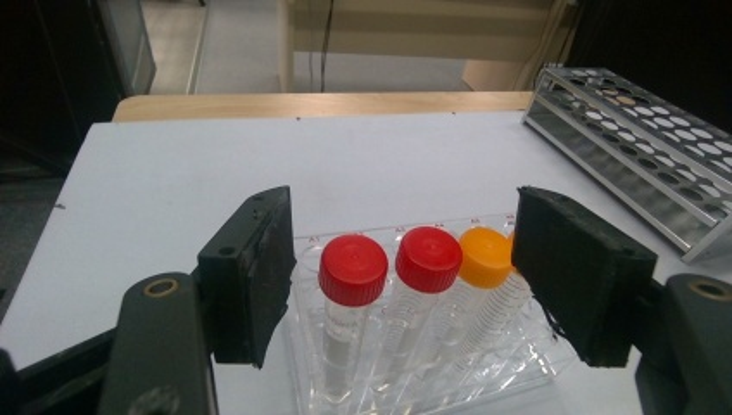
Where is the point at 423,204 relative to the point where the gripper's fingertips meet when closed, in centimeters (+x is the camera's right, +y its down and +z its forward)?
(4.2, -0.4, 22.7)

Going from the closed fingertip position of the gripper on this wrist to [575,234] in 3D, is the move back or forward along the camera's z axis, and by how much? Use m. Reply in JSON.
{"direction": "back", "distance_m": 0.030}

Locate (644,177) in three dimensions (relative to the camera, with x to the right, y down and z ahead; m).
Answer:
(0.259, -0.028, 0.346)

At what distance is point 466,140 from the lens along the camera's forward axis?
434 millimetres

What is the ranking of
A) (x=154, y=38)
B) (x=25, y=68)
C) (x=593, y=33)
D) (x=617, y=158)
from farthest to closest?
(x=154, y=38) > (x=593, y=33) > (x=25, y=68) > (x=617, y=158)

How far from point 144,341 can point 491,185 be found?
360mm

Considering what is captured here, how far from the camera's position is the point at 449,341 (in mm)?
160

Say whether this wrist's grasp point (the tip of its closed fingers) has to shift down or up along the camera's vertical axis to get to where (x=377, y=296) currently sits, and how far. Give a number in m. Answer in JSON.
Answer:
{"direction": "down", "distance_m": 0.025}

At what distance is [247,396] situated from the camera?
199 mm

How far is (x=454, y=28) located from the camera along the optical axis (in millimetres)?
1561

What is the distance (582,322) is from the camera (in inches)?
3.06

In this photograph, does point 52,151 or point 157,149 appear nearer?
point 157,149

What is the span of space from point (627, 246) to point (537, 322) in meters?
0.120

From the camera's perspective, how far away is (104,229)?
26.9cm

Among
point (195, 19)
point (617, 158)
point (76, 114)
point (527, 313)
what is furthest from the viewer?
point (195, 19)

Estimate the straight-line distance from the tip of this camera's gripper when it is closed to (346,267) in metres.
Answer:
0.022

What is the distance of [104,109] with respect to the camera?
4.060 ft

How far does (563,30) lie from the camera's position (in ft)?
5.182

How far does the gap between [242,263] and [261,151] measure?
31.6 cm

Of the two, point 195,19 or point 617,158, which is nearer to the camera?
point 617,158

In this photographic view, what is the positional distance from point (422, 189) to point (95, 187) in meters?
0.276

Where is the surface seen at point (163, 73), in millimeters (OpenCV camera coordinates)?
(-1062, -702, 1952)

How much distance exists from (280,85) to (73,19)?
1048 mm

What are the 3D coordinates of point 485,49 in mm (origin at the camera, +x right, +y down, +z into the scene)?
(528, -695, 1641)

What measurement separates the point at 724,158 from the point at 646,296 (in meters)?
0.361

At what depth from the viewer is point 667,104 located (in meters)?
0.402

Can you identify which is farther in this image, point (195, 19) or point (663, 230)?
point (195, 19)
